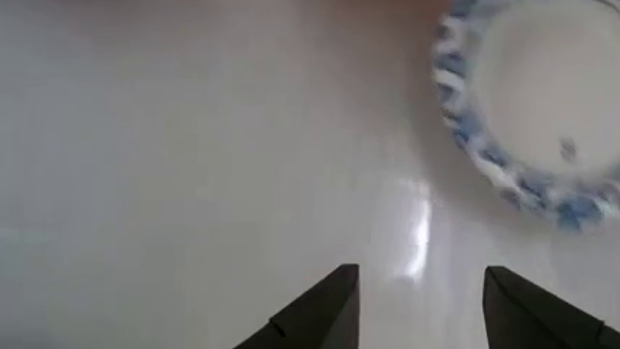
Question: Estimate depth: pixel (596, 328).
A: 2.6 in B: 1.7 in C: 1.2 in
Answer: A

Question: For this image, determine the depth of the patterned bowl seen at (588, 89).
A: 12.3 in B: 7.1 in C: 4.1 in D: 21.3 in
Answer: A

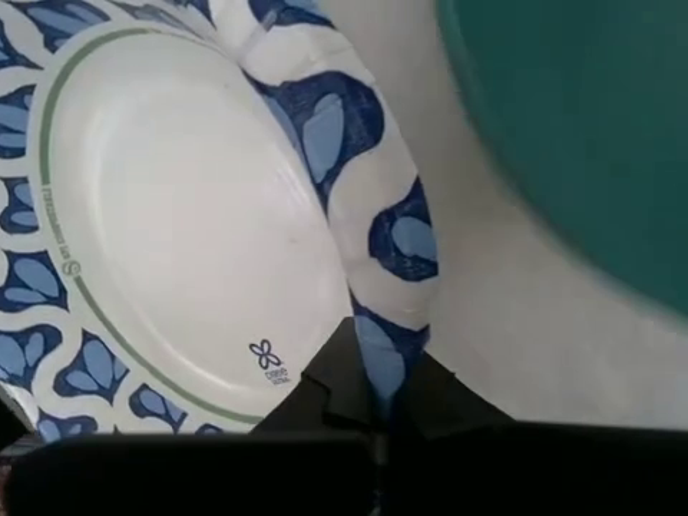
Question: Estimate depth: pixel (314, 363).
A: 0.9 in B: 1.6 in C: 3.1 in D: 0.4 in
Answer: C

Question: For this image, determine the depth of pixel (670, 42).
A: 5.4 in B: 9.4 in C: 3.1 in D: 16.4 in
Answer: A

